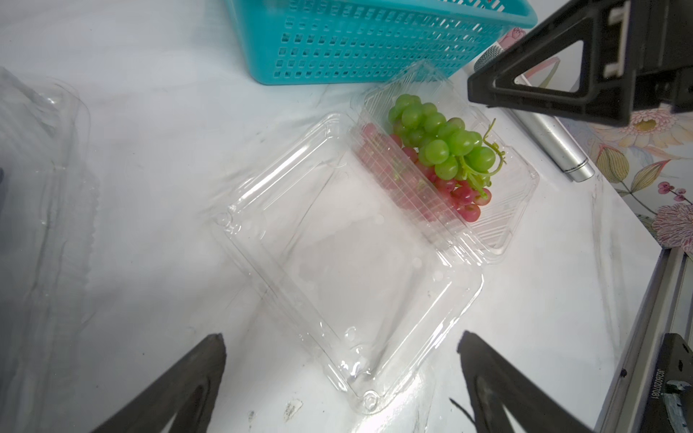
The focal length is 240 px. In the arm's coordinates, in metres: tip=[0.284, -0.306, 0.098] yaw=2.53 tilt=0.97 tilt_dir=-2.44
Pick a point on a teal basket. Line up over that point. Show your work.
Teal basket: at (306, 41)
Where the gripper would land: (300, 343)
Offset right in the picture ≈ -0.022 m (as if seen from straight overhead; perspective puts the point's pixel right of the landing spot)
Offset up in the picture ≈ 0.204 m
Picture right, in the arm's axes = (cos(yaw), sin(yaw)) = (cos(2.53), sin(2.53)) = (-0.819, 0.574)
Picture up, in the arm's axes = (-sin(yaw), cos(yaw)) = (-0.574, -0.819)
Move = offset right × picture right + offset up × picture up = -0.022 × (-0.819, 0.574) + 0.204 × (-0.574, -0.819) = (-0.099, -0.180) m
New position = tip + move = (0.284, -0.306) + (-0.099, -0.180) = (0.185, -0.486) m
Length of the move = √((-0.099)² + (-0.180)²) = 0.205 m
Lined up already (within 0.02 m)? 0.205 ≥ 0.02, so no
